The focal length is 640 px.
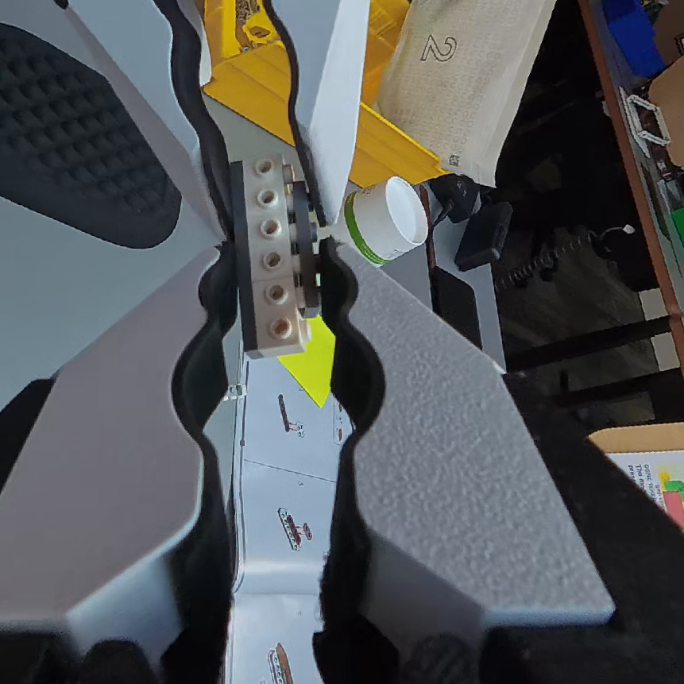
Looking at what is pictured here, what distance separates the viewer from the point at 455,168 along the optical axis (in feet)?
2.185

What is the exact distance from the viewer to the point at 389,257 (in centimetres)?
55.4

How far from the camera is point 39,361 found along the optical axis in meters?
0.389

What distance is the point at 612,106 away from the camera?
2060 millimetres

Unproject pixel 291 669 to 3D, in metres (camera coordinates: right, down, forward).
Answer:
(-0.040, 0.239, 0.487)

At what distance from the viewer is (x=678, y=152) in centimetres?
218.5

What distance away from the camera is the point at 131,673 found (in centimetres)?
5.9

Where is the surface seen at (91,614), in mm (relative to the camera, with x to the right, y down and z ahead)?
(-25, 27, 64)

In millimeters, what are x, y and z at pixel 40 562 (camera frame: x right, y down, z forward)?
(-33, 23, 68)

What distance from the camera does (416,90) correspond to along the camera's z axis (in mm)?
697

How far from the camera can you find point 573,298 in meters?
3.675

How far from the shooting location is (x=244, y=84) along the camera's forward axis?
557 mm
